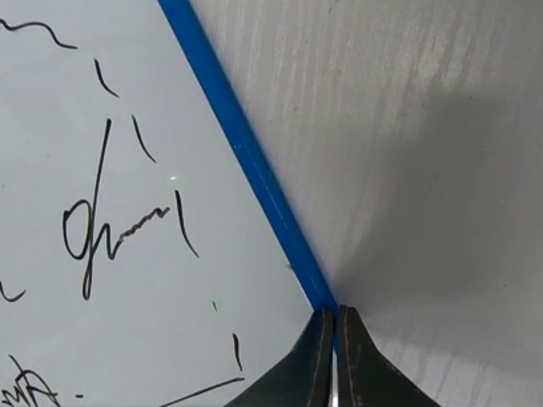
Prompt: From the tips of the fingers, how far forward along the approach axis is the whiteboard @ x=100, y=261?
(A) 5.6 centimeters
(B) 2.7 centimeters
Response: (B)

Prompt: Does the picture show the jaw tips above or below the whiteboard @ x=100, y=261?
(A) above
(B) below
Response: (B)

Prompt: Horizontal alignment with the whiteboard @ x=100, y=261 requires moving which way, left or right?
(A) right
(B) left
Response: (B)

